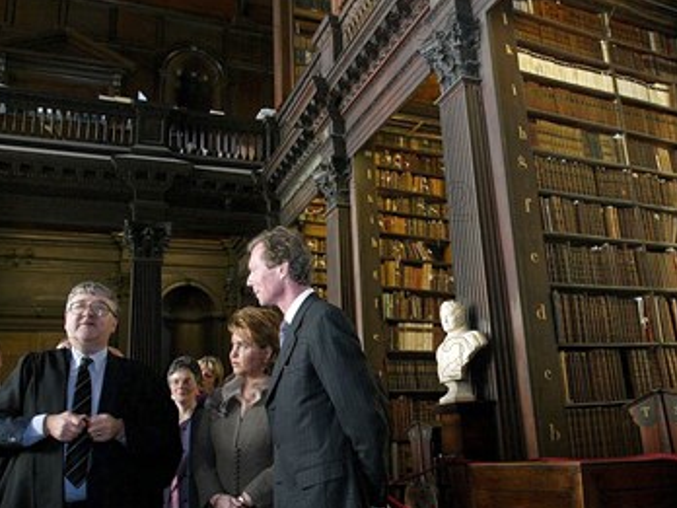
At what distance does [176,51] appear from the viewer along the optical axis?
1064 centimetres

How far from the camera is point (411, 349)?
5.48 metres

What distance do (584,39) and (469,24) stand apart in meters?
0.94

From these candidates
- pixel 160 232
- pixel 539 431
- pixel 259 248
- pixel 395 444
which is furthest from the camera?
pixel 160 232

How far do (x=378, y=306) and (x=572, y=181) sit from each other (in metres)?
2.02

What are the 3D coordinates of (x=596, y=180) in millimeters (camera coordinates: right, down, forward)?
(1618, -463, 4061)

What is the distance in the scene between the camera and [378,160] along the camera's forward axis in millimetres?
5849

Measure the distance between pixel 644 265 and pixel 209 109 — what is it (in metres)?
7.95

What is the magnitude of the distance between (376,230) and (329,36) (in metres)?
1.86

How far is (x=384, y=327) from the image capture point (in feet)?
17.7

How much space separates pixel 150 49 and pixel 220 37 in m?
1.13

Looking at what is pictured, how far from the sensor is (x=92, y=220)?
7.92 metres

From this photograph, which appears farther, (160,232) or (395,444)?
(160,232)

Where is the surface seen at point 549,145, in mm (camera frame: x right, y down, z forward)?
(1288, -663, 3970)

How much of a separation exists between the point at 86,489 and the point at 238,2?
1071cm

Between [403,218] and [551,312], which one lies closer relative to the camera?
[551,312]

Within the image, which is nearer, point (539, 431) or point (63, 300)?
point (539, 431)

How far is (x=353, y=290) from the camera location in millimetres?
5744

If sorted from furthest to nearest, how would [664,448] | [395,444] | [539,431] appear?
[395,444] > [539,431] > [664,448]

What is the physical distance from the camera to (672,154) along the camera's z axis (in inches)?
175

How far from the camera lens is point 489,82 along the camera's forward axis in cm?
385

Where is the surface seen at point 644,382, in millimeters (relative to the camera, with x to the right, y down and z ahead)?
(1810, 759, 3795)

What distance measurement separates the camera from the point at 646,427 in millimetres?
2875
